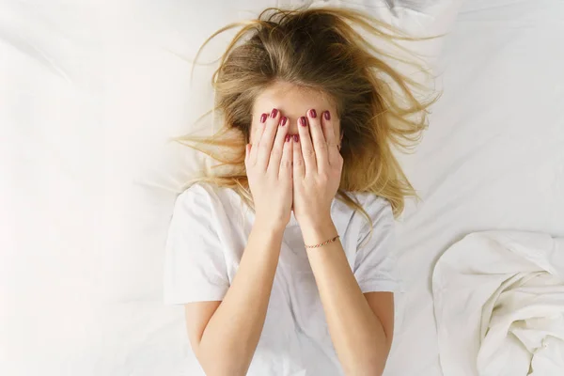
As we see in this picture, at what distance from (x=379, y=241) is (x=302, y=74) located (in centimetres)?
37

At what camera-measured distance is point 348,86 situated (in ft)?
3.17

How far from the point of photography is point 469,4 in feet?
4.16

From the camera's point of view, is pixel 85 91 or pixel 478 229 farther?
pixel 478 229

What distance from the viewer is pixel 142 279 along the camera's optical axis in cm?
111

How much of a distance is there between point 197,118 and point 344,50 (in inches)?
12.1

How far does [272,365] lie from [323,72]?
52 centimetres

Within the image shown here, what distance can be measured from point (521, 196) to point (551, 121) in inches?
7.2

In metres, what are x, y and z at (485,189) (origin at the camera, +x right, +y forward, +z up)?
(0.46, 1.29, 0.00)

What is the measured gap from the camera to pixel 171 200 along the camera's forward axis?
1118 mm

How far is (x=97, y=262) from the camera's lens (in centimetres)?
108

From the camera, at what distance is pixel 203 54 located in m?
1.07

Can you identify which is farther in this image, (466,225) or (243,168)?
(466,225)

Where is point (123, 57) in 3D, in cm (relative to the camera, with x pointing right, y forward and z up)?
(-29, 104, 24)

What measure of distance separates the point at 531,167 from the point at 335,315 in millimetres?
642

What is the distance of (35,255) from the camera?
106 centimetres

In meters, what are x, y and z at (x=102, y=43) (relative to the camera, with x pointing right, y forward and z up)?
(-0.32, 1.03, 0.26)

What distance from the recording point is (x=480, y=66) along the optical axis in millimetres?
1272

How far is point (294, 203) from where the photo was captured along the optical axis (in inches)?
37.8

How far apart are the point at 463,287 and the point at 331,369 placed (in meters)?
0.40

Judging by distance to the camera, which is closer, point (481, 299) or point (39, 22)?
point (39, 22)
